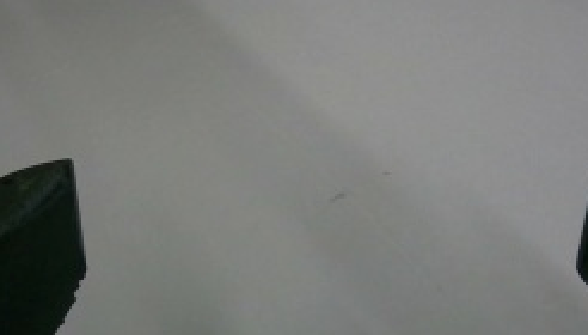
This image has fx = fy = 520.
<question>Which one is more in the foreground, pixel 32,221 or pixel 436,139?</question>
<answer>Pixel 32,221.</answer>
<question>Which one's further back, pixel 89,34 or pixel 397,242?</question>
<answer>Pixel 89,34.</answer>
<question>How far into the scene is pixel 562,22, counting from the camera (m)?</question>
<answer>0.22 m.</answer>
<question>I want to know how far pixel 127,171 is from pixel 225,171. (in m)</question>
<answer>0.03 m.</answer>
